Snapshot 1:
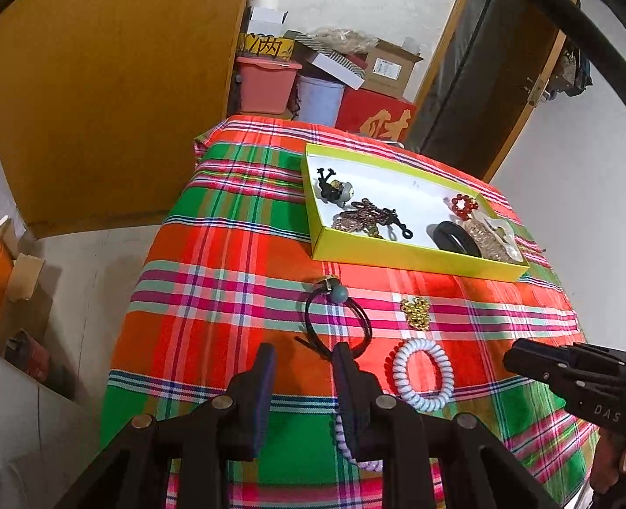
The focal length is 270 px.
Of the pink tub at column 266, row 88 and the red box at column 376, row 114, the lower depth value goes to the pink tub.
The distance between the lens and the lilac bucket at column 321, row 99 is 91.1 cm.
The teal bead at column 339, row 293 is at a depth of 18.6 cm.
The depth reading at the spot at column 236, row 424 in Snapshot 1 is 6.6 cm.
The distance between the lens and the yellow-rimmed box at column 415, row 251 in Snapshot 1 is 21.4 cm.
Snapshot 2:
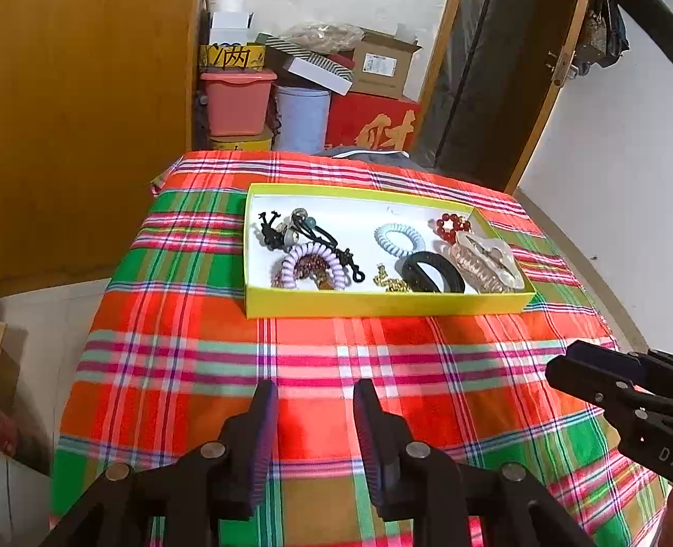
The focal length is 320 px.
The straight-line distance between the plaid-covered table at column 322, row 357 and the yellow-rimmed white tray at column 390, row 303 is 6.8 cm.
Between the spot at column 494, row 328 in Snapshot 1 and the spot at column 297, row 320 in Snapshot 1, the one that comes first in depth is the spot at column 297, row 320 in Snapshot 1.
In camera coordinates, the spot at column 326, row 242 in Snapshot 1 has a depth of 20.0 cm.
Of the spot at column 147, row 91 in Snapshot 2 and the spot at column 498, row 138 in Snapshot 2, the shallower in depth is the spot at column 147, row 91 in Snapshot 2.
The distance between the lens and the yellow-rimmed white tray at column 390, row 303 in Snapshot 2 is 24.8 cm.
